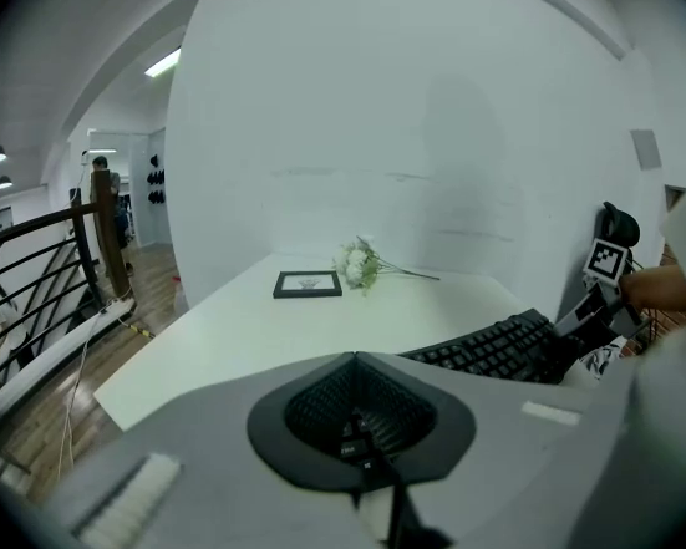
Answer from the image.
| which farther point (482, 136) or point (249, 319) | point (482, 136) |
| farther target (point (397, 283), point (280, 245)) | point (280, 245) |
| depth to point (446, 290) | 470 mm |
